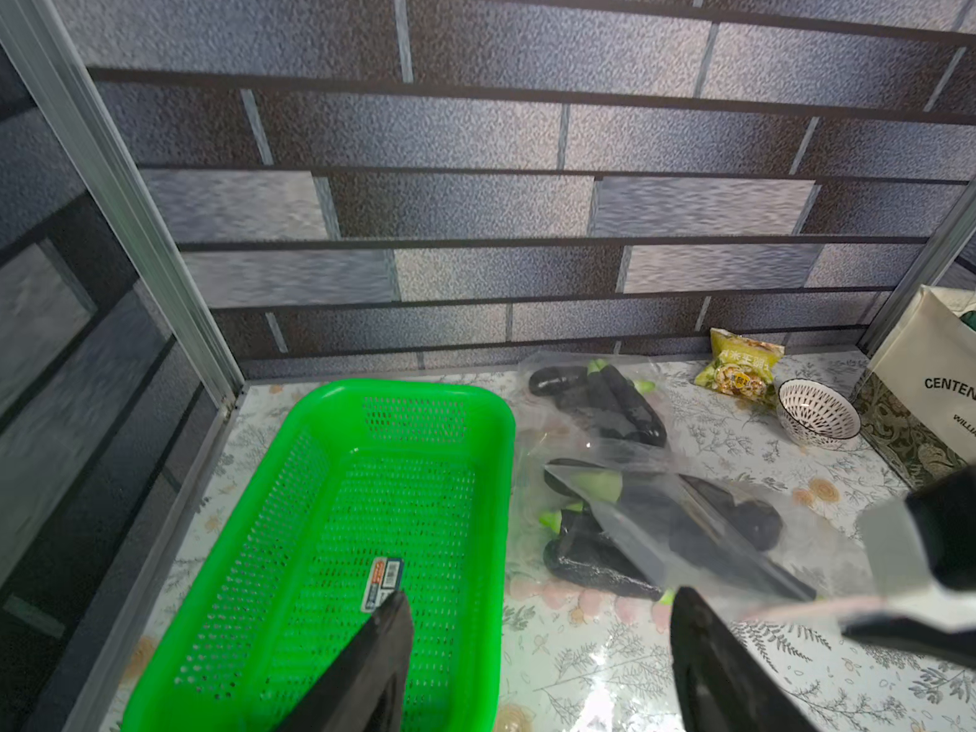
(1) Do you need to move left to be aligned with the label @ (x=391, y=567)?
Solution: yes
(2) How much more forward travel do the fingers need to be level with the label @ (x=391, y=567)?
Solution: 26.2 centimetres
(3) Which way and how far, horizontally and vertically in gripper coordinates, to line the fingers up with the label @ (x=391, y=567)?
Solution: left: 16.2 centimetres, down: 30.9 centimetres
